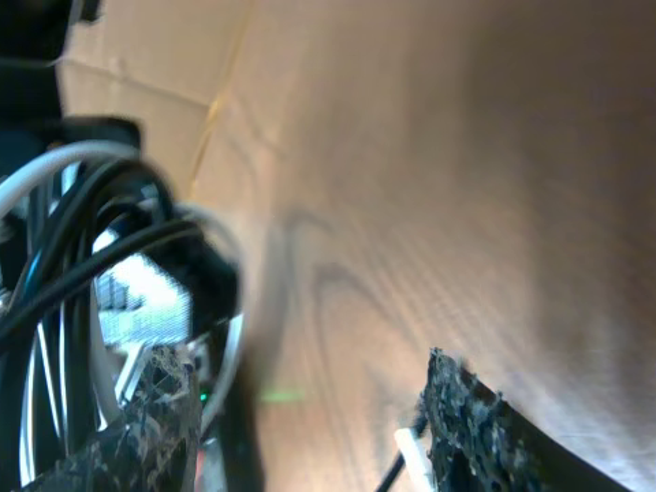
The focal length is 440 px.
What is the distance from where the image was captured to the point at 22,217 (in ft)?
0.364

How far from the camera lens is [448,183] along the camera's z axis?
0.231 metres

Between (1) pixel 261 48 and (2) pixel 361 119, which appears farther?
(1) pixel 261 48

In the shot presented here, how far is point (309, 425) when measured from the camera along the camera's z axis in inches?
11.92

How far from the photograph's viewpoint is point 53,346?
0.101m

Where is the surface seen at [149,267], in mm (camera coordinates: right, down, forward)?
(-44, 5, 106)

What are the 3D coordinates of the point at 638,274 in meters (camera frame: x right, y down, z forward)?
(0.098, 0.009, 0.146)

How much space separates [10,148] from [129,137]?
0.145 feet

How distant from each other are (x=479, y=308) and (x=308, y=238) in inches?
7.38

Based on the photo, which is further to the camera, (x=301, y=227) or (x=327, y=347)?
(x=301, y=227)

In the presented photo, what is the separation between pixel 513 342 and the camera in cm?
18.0

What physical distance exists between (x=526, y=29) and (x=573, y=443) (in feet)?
0.570

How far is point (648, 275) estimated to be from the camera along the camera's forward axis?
0.143m

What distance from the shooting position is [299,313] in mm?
349

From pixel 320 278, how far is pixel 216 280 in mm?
223

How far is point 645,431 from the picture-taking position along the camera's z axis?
0.136m

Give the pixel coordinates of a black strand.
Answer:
[392, 472]

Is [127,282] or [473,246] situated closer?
[127,282]
